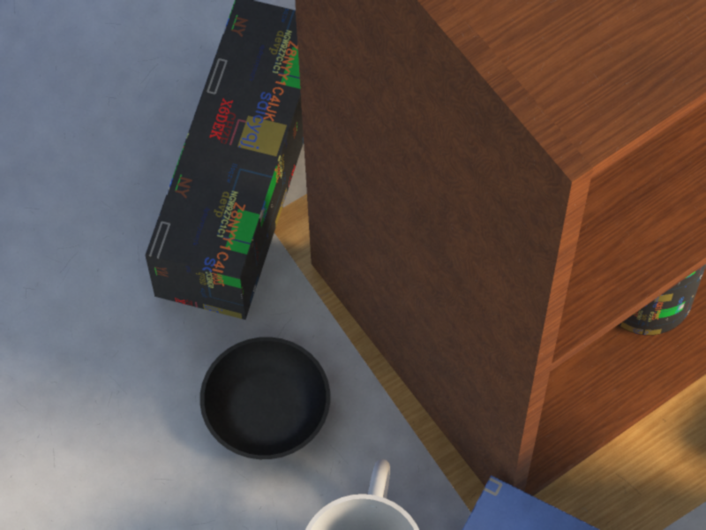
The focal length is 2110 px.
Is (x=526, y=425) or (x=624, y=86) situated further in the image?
(x=526, y=425)

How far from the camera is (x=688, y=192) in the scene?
1.251 meters

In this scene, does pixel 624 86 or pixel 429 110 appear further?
pixel 429 110

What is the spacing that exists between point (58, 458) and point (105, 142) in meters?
0.246

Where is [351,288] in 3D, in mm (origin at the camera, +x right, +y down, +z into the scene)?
(-1, 16, 1456)

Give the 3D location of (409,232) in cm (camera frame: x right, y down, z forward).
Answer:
(3.4, -1.9, 125.5)

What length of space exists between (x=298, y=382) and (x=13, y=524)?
218mm

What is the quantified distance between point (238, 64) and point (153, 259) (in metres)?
0.159

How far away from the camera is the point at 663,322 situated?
1.457 metres

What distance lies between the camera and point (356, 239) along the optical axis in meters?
1.372

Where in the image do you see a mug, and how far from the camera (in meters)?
[365,509], 1.372 meters

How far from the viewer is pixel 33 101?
1575 millimetres

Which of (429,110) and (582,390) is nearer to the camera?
(429,110)

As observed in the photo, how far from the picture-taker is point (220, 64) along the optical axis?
1503mm

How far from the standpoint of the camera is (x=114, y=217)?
1535mm

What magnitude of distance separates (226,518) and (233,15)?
36.0cm

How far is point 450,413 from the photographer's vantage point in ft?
4.647

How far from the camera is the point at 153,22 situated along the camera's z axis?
160.2cm
